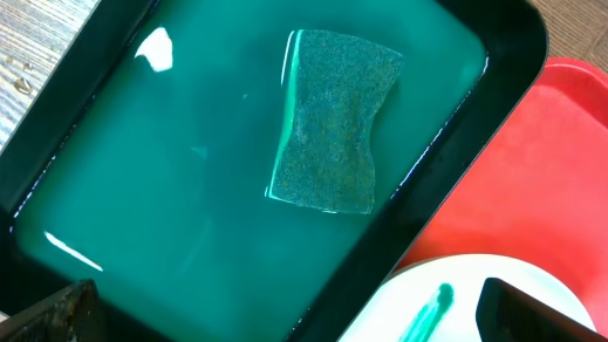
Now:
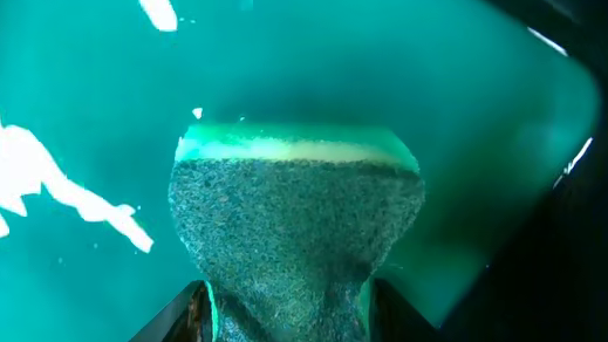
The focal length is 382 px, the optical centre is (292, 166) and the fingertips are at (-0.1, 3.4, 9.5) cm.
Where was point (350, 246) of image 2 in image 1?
[368, 84]
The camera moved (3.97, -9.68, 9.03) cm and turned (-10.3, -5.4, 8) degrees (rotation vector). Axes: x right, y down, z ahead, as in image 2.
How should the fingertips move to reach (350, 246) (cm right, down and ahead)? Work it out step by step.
Same point in image 1: (368, 84)
Lens distortion: small
Corrected for the turn = (368, 84) rotated by (10.3, 5.4, -8) degrees = (394, -8)
Disparity in y = -8 - 246 = -254 px
Pixels from centre = -8 - 166 = -174 px
Depth = (focal length * move down - pixels from centre * move ahead) / disparity = (382 * (-9.68) - (-174) * 9.03) / (-254) = (-3697.76 - (-1571.22)) / (-254) = -2126.54 / (-254) = 8.4 cm
Right of the camera = (x - centre x) * depth / focal length = (350 - 292) * 8.4 / 382 = 1.3 cm
Down from the camera = (y - centre y) * depth / focal length = (246 - 166) * 8.4 / 382 = 1.8 cm
Offset = (right, down, depth) - fingertips = (1.3, 1.8, 8.4) - (-0.1, 3.4, 9.5) = (1.4, -1.6, -1.1) cm
Between the fingers? no
